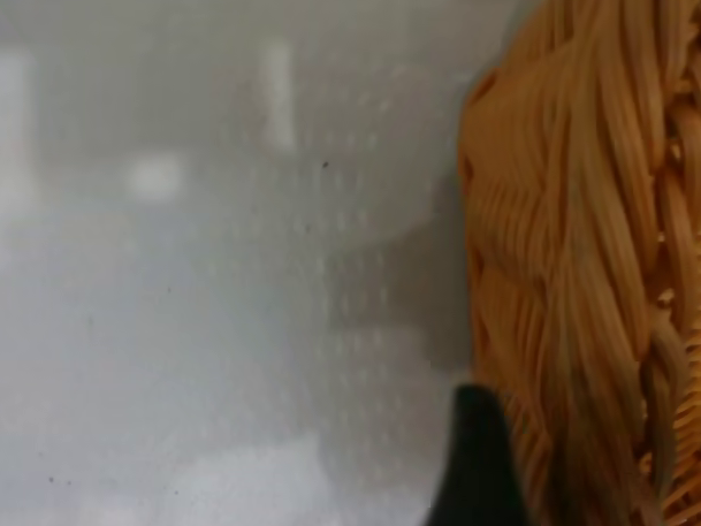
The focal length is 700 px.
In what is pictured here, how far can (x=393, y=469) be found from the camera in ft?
0.53

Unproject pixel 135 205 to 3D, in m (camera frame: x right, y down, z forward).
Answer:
(-0.040, -0.011, 0.132)

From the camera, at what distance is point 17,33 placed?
12.0 centimetres

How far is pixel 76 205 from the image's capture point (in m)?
0.13

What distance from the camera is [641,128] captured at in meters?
0.09

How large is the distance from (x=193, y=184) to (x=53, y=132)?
0.03 m

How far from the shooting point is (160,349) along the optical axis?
13.8 cm

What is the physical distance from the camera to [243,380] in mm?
145

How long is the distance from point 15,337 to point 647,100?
0.11 m

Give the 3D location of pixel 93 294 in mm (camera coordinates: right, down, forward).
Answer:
(-48, 6, 132)

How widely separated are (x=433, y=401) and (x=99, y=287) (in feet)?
0.25

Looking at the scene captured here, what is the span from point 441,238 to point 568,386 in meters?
0.06

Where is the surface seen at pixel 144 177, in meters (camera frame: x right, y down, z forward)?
(-0.038, -0.016, 0.131)

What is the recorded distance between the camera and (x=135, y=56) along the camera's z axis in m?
0.13

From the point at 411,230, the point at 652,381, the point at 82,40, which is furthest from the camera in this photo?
the point at 411,230

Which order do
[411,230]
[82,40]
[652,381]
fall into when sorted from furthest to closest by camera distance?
1. [411,230]
2. [82,40]
3. [652,381]

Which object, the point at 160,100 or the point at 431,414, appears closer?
the point at 160,100

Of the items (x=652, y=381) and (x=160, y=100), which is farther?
(x=160, y=100)

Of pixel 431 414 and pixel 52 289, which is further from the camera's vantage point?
pixel 431 414

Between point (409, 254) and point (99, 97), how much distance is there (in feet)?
0.22

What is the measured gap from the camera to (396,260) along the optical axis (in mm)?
151

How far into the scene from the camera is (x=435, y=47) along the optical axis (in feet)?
0.47

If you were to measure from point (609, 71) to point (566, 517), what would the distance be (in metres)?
0.06
